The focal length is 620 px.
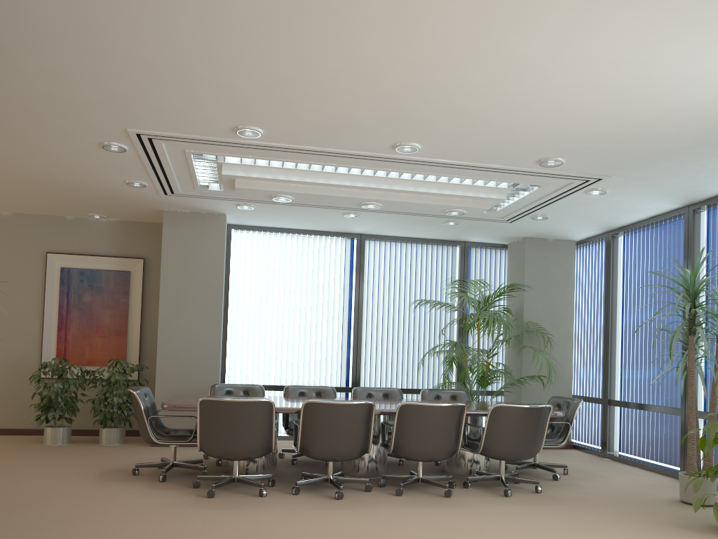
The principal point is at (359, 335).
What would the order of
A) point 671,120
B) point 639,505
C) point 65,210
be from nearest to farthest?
1. point 671,120
2. point 639,505
3. point 65,210

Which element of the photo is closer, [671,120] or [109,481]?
[671,120]

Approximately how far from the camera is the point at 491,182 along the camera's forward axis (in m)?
6.42

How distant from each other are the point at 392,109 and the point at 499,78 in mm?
863

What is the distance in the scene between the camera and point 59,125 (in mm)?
5065

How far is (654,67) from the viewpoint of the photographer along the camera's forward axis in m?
3.74

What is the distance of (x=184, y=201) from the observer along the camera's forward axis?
24.6 ft

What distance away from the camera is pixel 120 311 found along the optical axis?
28.5 ft

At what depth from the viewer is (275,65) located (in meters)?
3.88

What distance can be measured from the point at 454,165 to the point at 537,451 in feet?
9.18

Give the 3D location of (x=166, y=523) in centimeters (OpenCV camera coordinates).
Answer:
(-137, 134, 442)

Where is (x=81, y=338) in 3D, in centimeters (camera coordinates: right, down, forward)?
(-385, 5, 857)

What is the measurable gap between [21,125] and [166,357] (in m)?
3.49

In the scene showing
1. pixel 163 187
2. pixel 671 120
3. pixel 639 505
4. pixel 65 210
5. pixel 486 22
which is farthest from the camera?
pixel 65 210

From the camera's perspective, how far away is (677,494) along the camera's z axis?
19.8 ft

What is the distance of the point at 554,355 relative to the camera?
8954mm

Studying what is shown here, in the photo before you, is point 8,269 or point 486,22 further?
point 8,269

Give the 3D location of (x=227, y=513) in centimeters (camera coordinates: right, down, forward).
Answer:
(-101, 136, 474)

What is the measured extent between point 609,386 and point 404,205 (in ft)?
12.7

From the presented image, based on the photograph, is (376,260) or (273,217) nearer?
(273,217)

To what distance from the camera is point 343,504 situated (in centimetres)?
514

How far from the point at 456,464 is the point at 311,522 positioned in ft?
7.98

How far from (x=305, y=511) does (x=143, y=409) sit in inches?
77.6
